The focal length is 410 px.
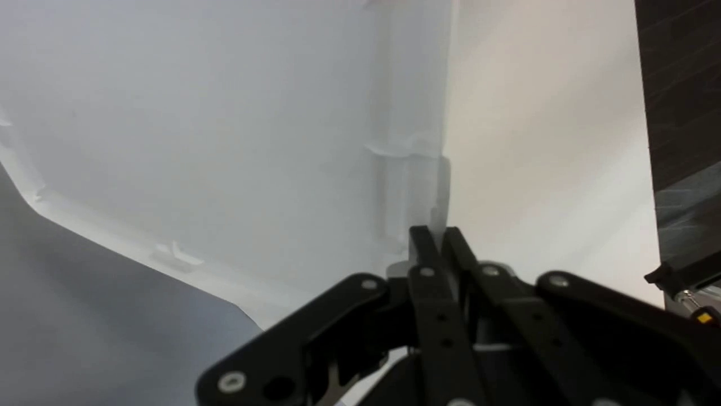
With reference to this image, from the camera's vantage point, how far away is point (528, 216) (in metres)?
0.73

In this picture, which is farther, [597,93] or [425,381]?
[597,93]

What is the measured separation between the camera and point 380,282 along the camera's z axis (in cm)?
12.2

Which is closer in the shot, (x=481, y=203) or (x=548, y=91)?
(x=548, y=91)

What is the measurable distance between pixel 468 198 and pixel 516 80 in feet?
0.66

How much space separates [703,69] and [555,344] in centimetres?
217.8

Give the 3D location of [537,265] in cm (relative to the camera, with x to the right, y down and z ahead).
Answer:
(33.9, 11.7, 80.3)

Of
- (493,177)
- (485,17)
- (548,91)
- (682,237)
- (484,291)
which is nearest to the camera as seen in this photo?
(484,291)

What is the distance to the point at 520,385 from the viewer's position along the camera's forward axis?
0.280 feet

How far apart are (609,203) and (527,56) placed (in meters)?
0.34

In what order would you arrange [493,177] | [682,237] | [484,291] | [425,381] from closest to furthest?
1. [425,381]
2. [484,291]
3. [493,177]
4. [682,237]

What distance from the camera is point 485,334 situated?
12.2 cm

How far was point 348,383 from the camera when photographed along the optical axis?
0.373ft

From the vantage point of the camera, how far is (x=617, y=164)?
0.69m

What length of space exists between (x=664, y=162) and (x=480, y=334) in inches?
89.20

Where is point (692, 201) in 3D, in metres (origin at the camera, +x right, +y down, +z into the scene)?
(1.639, -0.022, 2.059)

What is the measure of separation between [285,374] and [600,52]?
0.66m

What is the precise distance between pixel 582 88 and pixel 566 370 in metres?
0.63

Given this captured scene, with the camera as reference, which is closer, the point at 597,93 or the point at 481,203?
the point at 597,93

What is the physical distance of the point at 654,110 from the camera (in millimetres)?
1766

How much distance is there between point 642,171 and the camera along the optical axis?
27.91 inches

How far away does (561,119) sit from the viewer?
0.63 m

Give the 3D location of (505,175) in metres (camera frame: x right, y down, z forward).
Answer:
(0.234, -0.049, 0.678)
